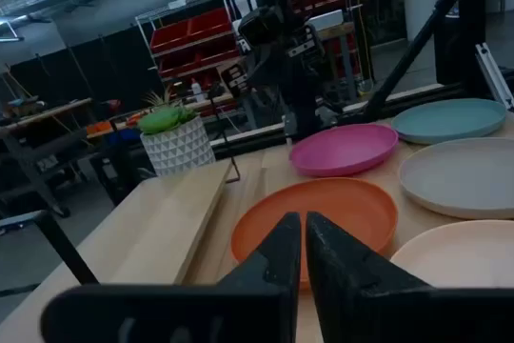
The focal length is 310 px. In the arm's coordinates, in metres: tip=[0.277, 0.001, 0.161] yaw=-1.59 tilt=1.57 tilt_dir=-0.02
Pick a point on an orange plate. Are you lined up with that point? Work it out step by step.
Orange plate: at (349, 200)
Spot straight below the gripper: below the picture
Error right in the picture ≈ 0.052 m
Error up in the picture ≈ 0.289 m
Picture right, in the arm's axes = (cos(yaw), sin(yaw)) = (cos(-1.59), sin(-1.59)) = (-0.019, -1.000)
Picture up, in the arm's axes = (-sin(yaw), cos(yaw)) = (1.000, -0.019)
Move = error right × picture right + error up × picture up = 0.052 × (-0.019, -1.000) + 0.289 × (1.000, -0.019) = (0.288, -0.057) m
Goal = tip + move = (0.277, 0.001) + (0.288, -0.057) = (0.565, -0.056) m
Distance to move = √(0.288² + (-0.057)²) = 0.294 m
Lined up (within 0.02 m)? 0.294 ≥ 0.02, so no
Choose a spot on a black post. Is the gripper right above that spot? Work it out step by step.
Black post: at (55, 236)
Spot straight below the gripper: below the picture
Error right in the picture ≈ -0.156 m
Error up in the picture ≈ 0.068 m
Picture right, in the arm's axes = (cos(yaw), sin(yaw)) = (cos(-1.59), sin(-1.59)) = (-0.019, -1.000)
Picture up, in the arm's axes = (-sin(yaw), cos(yaw)) = (1.000, -0.019)
Move = error right × picture right + error up × picture up = -0.156 × (-0.019, -1.000) + 0.068 × (1.000, -0.019) = (0.071, 0.155) m
Goal = tip + move = (0.277, 0.001) + (0.071, 0.155) = (0.348, 0.156) m
Distance to move = √(0.071² + 0.155²) = 0.170 m
Lined up (within 0.02 m)? 0.170 ≥ 0.02, so no
